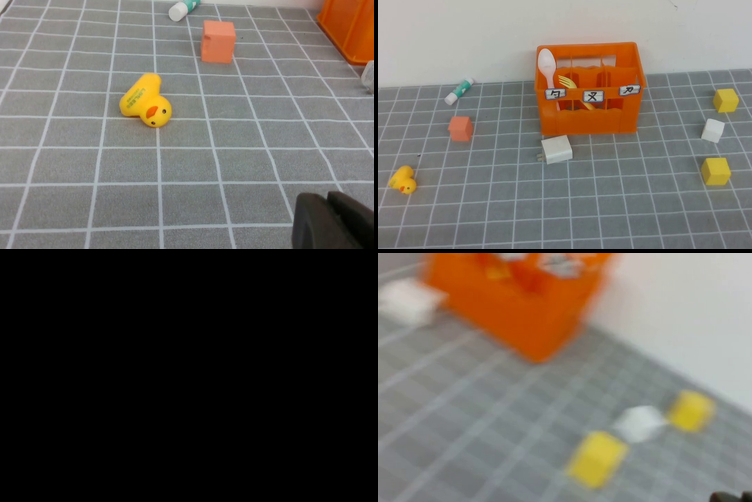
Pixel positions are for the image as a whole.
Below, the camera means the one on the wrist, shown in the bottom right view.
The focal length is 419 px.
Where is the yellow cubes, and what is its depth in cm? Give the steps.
Pixel: (597, 458)
Opposite edges: (581, 483), (611, 435)
Size in pixels = √((611 - 581)² + (483 - 435)²) = 57 px
Real size ≈ 5.5 cm
Depth = focal length · real size / size in pixels = 419 · 5.5 / 57 = 40.4 cm
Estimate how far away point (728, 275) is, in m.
0.57
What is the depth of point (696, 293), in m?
0.60
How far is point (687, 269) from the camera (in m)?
0.59
